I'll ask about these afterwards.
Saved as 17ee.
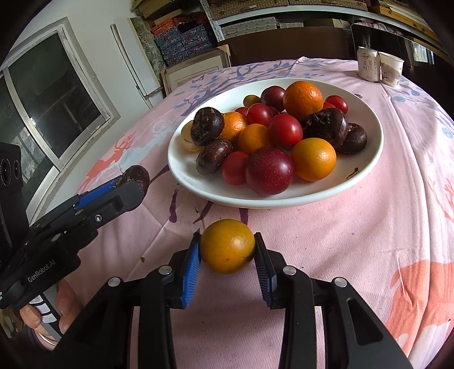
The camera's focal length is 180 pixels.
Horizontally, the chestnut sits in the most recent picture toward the left.
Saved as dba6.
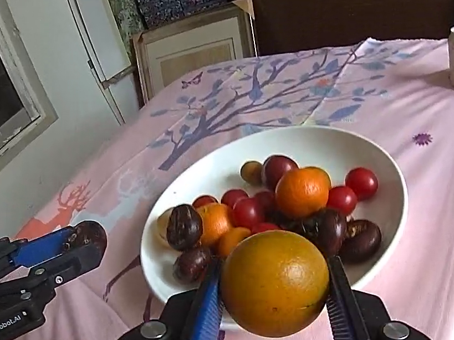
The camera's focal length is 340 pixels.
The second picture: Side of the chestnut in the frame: right.
